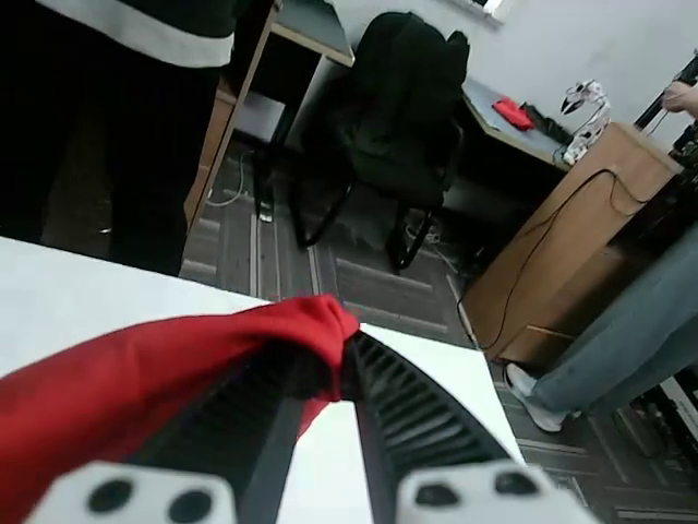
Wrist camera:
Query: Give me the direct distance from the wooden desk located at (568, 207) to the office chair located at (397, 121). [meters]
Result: 0.71
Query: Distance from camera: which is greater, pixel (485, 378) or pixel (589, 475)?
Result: pixel (589, 475)
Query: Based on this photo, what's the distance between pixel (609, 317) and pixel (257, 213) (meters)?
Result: 1.29
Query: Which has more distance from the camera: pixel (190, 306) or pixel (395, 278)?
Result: pixel (395, 278)
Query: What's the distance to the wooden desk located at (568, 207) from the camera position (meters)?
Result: 1.80
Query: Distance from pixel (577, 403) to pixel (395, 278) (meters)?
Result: 0.80
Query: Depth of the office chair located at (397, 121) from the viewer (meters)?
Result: 1.90
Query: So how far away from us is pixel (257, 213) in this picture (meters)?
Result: 1.85
